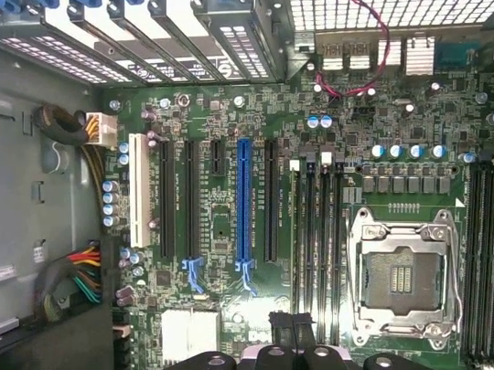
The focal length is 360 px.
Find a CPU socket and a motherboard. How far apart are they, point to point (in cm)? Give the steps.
CPU socket: at (402, 262), depth ≈ 26.0 cm
Motherboard: at (375, 212), depth ≈ 26.3 cm
Gap in the image plane ≈ 4.1 cm
Depth gap = 26.3 - 26.0 = 0.3 cm
Distance = sqrt(gap in the image plane^2 + depth gap^2) = sqrt(4.1^2 + 0.3^2) = 4.1 cm
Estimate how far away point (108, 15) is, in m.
0.168
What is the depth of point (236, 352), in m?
0.284
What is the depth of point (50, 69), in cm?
23.5
